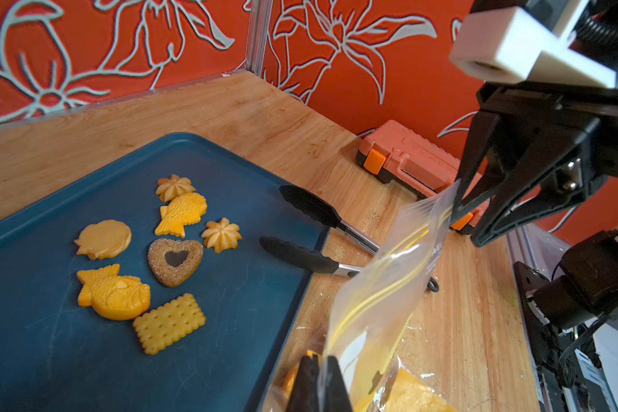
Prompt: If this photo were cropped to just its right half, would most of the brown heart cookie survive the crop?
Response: No.

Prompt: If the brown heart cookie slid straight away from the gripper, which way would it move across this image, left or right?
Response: Left.

